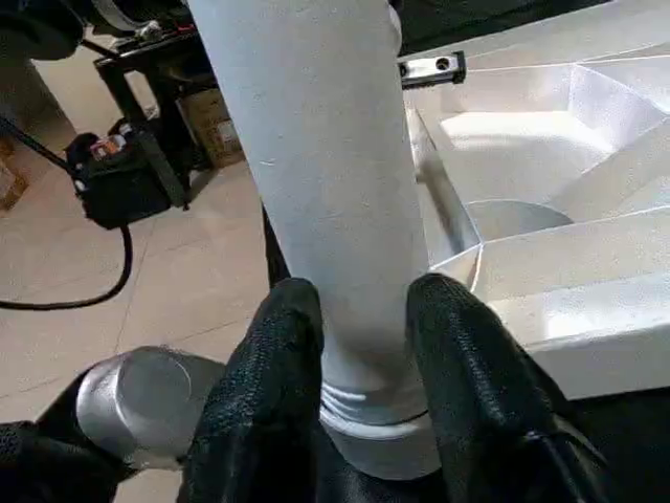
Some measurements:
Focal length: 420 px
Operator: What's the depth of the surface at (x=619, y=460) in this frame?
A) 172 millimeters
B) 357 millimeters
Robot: A
